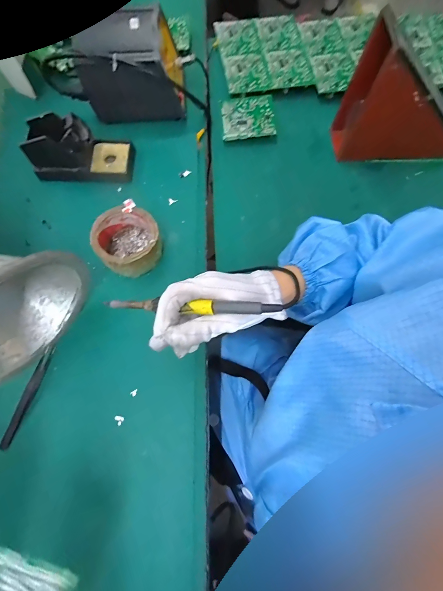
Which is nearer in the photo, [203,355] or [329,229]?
[329,229]

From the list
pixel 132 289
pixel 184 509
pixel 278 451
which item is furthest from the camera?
pixel 132 289

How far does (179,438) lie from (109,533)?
0.126m

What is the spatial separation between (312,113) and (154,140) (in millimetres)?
303

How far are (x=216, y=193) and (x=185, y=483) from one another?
1.501 ft

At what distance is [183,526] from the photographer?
312 millimetres

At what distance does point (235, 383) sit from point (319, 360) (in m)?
0.258

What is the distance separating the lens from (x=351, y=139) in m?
0.448

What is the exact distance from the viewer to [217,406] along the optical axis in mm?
491

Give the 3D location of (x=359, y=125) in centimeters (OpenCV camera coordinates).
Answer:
(21.7, -26.5, 42.2)

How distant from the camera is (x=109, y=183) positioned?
0.447 m

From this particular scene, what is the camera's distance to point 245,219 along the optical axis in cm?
50.4

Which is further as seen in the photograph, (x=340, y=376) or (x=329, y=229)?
(x=329, y=229)

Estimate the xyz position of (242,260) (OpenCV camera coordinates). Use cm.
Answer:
(4.0, -6.7, 51.7)

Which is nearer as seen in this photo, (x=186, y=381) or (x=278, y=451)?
(x=278, y=451)

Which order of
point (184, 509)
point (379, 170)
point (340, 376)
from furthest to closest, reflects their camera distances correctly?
point (379, 170) → point (184, 509) → point (340, 376)

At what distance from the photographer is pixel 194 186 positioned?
0.448 m

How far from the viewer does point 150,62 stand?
39.4 cm

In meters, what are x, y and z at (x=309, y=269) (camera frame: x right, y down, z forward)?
(0.102, -0.030, 0.312)

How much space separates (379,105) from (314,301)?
302 mm

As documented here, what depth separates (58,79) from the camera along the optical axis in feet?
1.426

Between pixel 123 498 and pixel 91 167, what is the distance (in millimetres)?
472

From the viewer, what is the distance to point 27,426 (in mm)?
339
